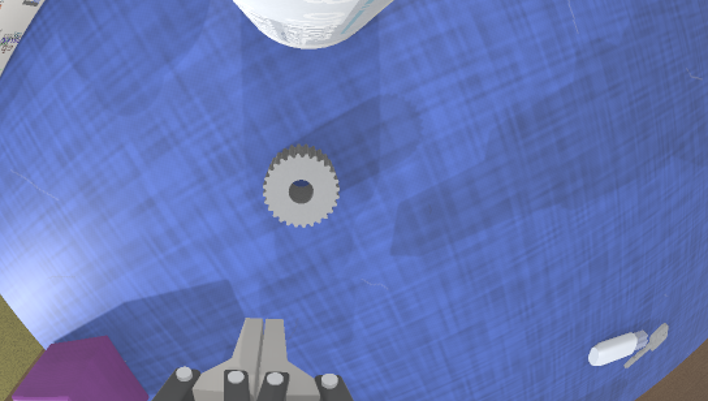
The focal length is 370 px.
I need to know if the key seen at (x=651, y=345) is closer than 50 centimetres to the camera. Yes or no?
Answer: Yes
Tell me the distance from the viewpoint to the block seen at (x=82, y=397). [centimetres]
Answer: 11.4 centimetres
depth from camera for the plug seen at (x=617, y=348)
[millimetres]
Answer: 190 millimetres
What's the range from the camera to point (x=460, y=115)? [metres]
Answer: 0.139 metres
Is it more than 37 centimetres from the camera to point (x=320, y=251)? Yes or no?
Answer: No
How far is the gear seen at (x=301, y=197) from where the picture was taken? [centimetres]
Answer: 12.8 centimetres
